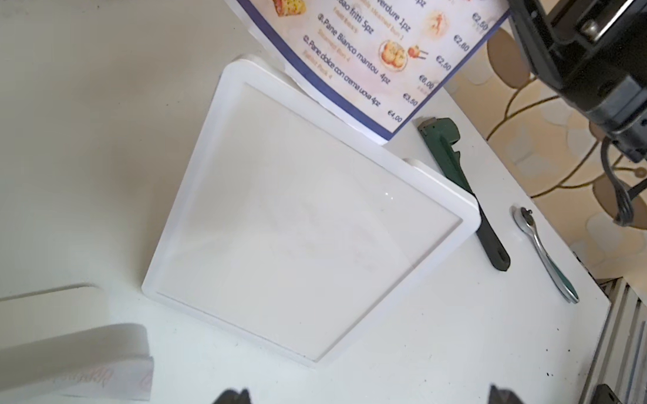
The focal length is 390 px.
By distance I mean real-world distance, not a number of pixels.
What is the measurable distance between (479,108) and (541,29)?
556mm

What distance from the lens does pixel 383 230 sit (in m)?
0.249

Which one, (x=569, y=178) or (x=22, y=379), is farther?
(x=569, y=178)

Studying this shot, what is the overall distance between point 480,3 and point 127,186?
323mm

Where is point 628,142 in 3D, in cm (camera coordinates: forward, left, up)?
(16.1, -13.8, 2.5)

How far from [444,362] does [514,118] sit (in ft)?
1.415

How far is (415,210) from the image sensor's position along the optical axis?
23.5cm

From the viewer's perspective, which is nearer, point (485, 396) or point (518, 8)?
point (518, 8)

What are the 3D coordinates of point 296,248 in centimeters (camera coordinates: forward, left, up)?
(27.2, 1.6, -3.0)

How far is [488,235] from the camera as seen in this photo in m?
0.519

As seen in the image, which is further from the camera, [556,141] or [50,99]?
[556,141]

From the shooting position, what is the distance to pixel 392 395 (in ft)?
1.264

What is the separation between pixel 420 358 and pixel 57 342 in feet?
1.184

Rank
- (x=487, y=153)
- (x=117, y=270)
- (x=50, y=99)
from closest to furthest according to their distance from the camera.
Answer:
1. (x=117, y=270)
2. (x=50, y=99)
3. (x=487, y=153)

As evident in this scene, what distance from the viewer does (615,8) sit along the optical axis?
0.521ft

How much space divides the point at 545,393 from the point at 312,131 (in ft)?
1.485

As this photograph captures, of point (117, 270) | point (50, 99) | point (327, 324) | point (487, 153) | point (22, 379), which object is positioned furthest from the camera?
point (487, 153)

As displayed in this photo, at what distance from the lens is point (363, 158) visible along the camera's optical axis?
0.219m

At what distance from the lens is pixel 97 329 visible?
13.1 centimetres

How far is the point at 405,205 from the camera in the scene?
0.768ft

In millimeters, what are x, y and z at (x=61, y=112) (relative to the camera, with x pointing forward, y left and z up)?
(378, 229, 75)

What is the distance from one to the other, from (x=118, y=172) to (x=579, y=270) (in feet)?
2.101

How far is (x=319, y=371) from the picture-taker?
0.368m
